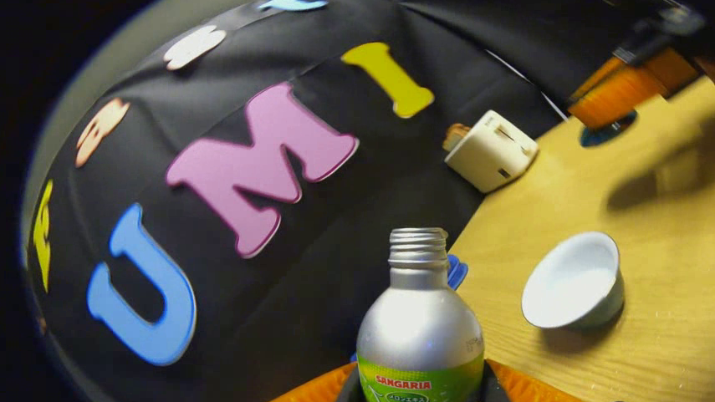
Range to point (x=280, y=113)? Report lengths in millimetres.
606
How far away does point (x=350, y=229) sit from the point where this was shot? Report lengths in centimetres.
57.2
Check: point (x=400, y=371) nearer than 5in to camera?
yes
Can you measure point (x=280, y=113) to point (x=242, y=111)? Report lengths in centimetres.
10.0
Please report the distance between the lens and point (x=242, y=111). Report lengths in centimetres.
59.1
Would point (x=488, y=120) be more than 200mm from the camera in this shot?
yes
